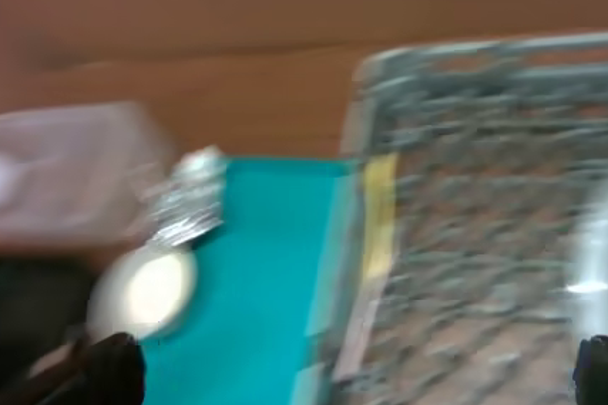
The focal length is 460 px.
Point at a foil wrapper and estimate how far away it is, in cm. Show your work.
Location: (187, 203)
Edge pixels: (183, 244), (190, 154)
Size in the image = sqrt((190 - 183)^2 + (244 - 154)^2) = 90 px
Actual size ≈ 12.1 cm
Distance = focal length * actual size / size in the image = 460 * 12.1 / 90 = 61.8 cm
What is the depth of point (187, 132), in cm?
73.6
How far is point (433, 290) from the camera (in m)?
0.486
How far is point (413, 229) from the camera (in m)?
0.524
